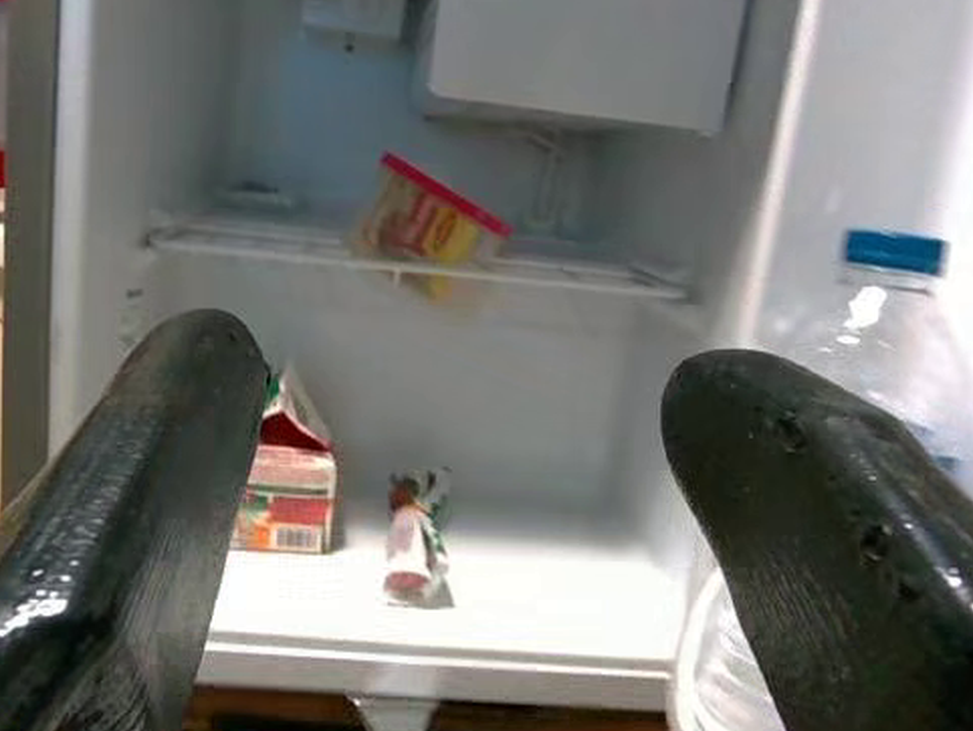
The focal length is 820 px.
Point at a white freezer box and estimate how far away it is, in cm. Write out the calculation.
Location: (578, 19)
Opposite edges: (431, 5), (739, 47)
Apparent span = √((739 - 431)² + (47 - 5)²) = 311 px
True span ≈ 17.3 cm
Depth = focal length · true span / apparent span = 820 · 17.3 / 311 = 45.6 cm
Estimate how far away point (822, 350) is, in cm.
28.4
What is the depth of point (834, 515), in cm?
6.8
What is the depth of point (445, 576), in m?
0.468
